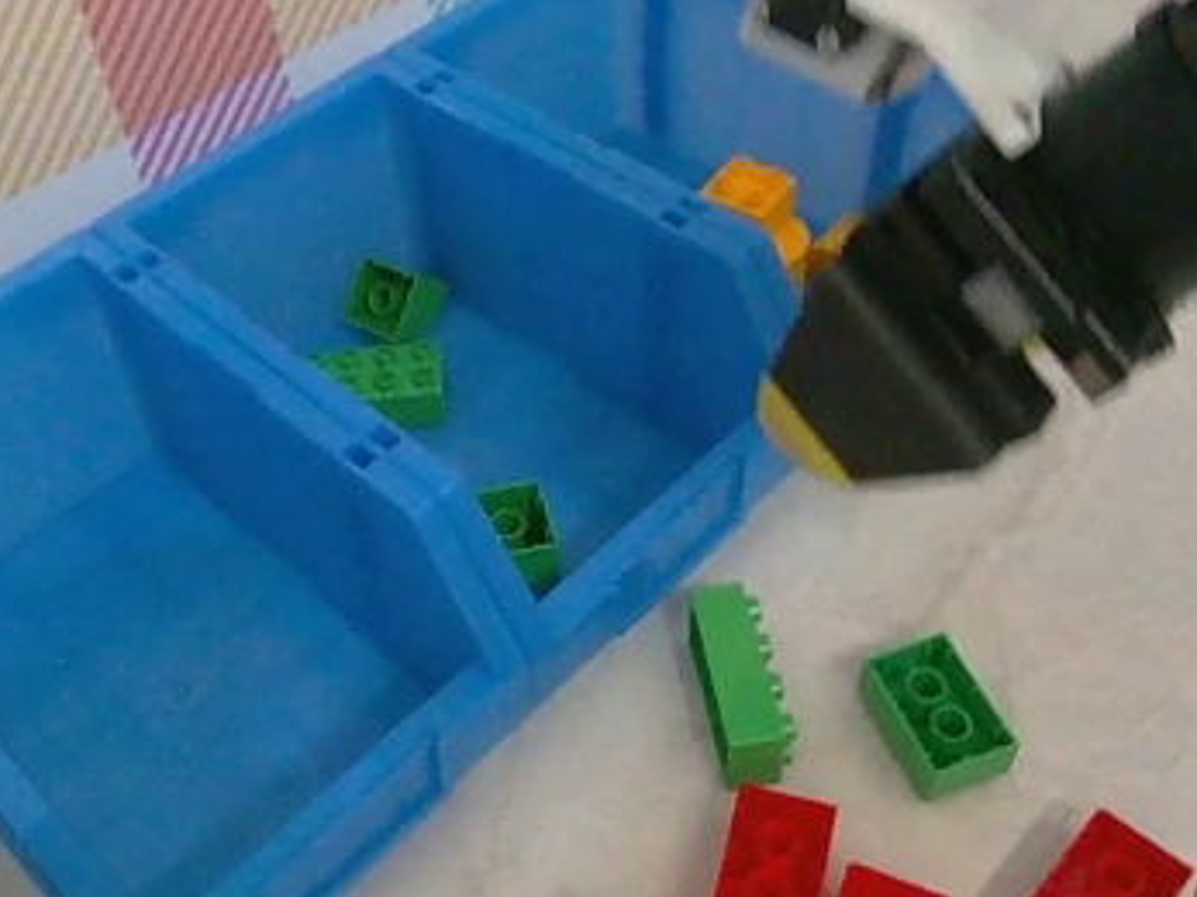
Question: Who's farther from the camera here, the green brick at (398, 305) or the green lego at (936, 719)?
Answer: The green brick is further.

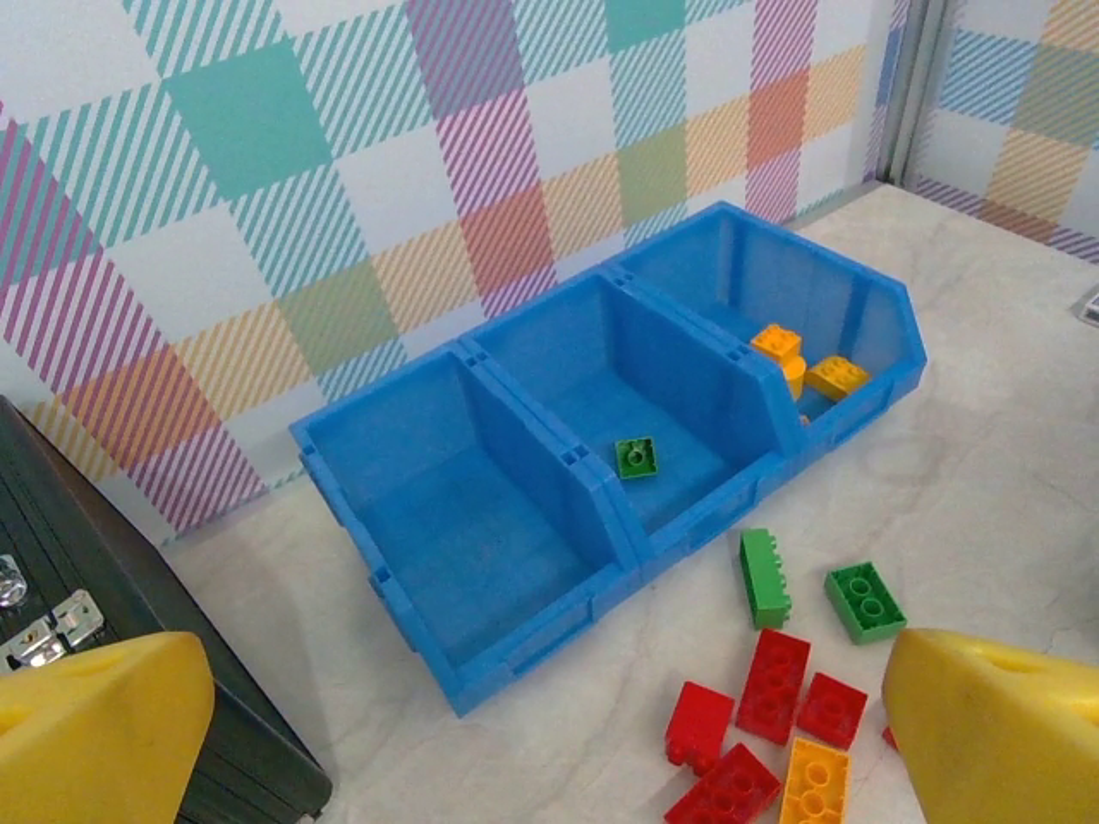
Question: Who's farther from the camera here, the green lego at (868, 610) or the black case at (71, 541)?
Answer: The green lego is further.

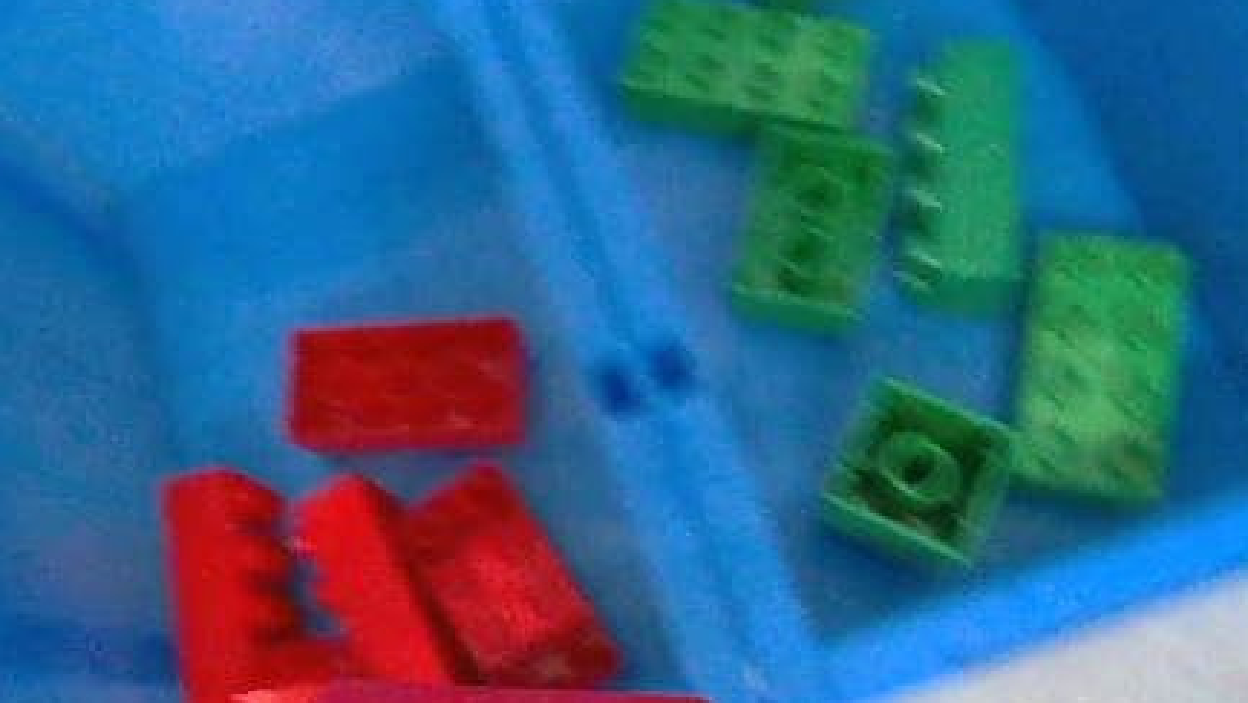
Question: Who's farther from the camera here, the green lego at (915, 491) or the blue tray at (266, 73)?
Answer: The blue tray is further.

